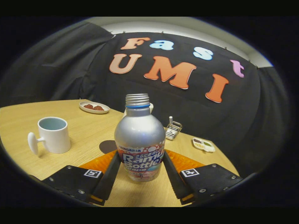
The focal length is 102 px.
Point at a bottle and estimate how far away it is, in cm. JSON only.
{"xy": [139, 136], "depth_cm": 10.1}
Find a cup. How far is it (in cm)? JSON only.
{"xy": [53, 135], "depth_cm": 14.1}
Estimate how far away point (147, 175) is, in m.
0.126
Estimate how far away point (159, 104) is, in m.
0.769
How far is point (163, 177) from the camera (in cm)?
22.3
